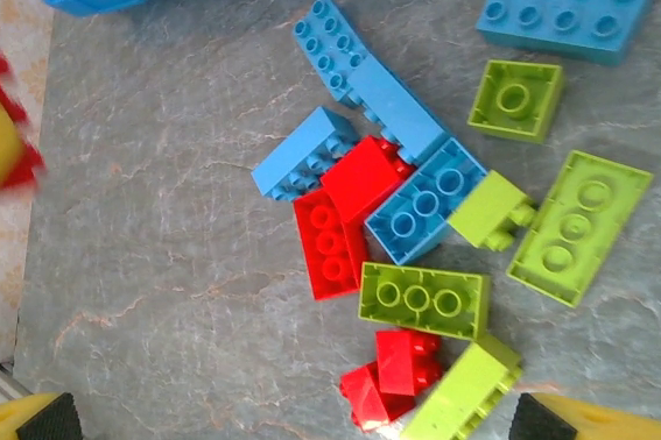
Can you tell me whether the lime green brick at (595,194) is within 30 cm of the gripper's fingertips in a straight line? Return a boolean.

True

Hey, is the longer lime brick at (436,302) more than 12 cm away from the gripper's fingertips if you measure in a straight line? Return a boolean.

True

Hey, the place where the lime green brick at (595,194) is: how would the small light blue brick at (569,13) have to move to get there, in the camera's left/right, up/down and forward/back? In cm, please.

1.3 cm right, 8.0 cm down, 0.2 cm forward

